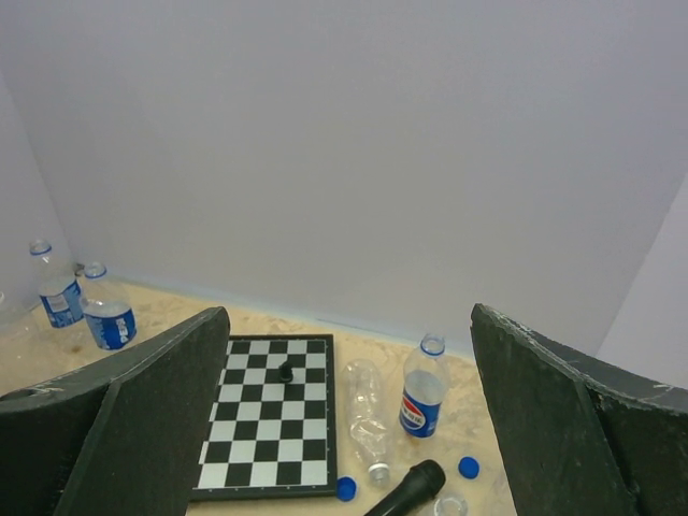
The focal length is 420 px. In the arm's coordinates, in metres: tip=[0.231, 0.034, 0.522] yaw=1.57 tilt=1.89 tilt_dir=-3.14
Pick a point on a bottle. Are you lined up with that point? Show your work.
Bottle: pixel (426, 370)
Going straight down, the gripper lands: below the image
Gap right in the image ≈ 0.100 m
Gap up in the image ≈ 0.277 m
Image right, in the arm's axes = (cos(yaw), sin(yaw)) = (cos(1.57), sin(1.57)) = (0.001, 1.000)
Image up, in the arm's axes = (-sin(yaw), cos(yaw)) = (-1.000, 0.001)
Move = gap right × image right + gap up × image up = 0.100 × (0.001, 1.000) + 0.277 × (-1.000, 0.001) = (-0.277, 0.100) m
Target = tip + move = (0.231, 0.034) + (-0.277, 0.100) = (-0.046, 0.134) m
Length of the move = √((-0.277)² + 0.100²) = 0.294 m
Lined up (within 0.02 m)? 0.294 ≥ 0.02, so no
